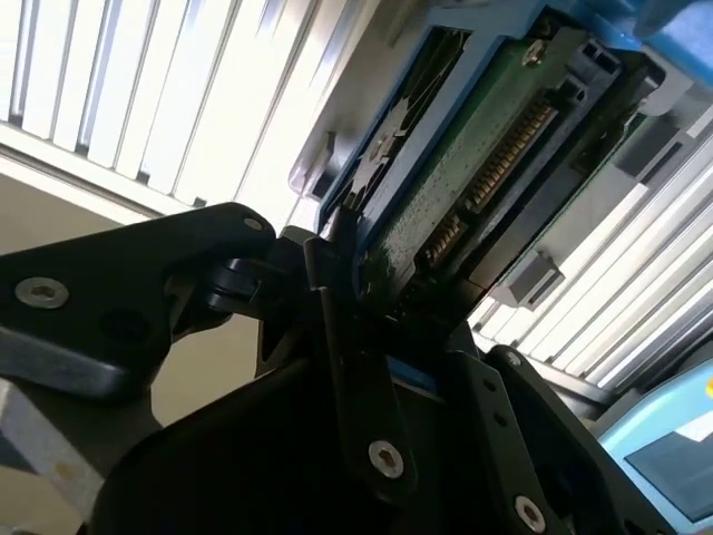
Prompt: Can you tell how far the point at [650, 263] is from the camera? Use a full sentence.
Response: In camera coordinates, the point at [650, 263] has a depth of 330 mm.

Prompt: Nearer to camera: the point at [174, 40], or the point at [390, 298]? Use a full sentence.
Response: Looking at the point at [174, 40] and the point at [390, 298], what sits nearer the lens is the point at [390, 298].

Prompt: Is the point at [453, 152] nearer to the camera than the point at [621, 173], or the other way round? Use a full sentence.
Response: Comparing the point at [621, 173] with the point at [453, 152], the nearer to the camera is the point at [453, 152].

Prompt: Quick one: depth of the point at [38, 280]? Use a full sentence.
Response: The point at [38, 280] appears at a camera distance of 69 mm.

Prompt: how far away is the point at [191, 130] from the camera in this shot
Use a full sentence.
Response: Seen from the camera, the point at [191, 130] lies at a depth of 285 mm.

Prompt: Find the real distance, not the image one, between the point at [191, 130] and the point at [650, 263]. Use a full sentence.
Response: The actual distance between the point at [191, 130] and the point at [650, 263] is close to 343 mm.

